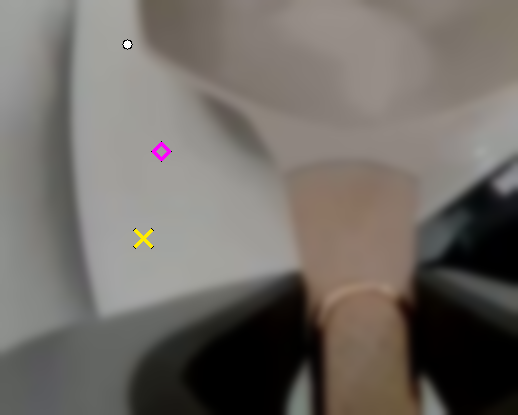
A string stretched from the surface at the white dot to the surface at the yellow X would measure 157 millimetres.
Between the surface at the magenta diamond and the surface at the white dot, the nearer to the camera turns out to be the surface at the magenta diamond.
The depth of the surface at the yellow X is 163 millimetres.
